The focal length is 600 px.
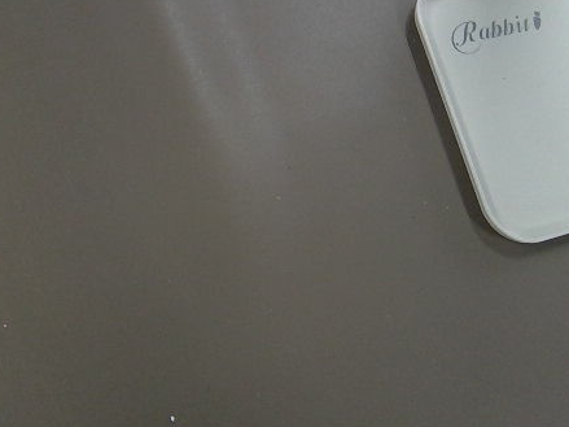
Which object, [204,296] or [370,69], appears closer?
[204,296]

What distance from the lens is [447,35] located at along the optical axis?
1.562 ft

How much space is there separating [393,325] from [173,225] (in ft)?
0.541

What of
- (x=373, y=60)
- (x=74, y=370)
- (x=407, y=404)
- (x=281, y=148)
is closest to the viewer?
(x=74, y=370)

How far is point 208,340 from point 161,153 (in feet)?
0.428

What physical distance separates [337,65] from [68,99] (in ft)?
0.647

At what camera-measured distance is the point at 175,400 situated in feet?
1.257

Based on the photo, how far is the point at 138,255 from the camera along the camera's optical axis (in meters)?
0.399

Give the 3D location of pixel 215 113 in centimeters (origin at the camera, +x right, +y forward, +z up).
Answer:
(-4.9, 43.1, 7.2)

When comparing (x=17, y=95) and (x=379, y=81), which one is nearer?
(x=17, y=95)

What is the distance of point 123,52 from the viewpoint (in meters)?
0.429

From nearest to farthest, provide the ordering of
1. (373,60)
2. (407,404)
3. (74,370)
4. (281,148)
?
1. (74,370)
2. (407,404)
3. (281,148)
4. (373,60)

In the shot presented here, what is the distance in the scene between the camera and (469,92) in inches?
18.41

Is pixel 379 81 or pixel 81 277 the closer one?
pixel 81 277

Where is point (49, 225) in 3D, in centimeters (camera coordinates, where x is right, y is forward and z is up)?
(-15.2, 39.4, -0.7)

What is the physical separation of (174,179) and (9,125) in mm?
115

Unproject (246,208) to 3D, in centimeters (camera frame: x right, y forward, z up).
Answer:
(-2.6, 41.9, 0.4)

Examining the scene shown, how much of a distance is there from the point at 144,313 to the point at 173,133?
125 mm

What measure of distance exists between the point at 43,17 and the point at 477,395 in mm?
401

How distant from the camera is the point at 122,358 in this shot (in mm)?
383

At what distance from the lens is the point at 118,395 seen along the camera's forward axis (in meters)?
0.378

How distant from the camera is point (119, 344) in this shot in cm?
38.5

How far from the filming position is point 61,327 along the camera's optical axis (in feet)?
1.253
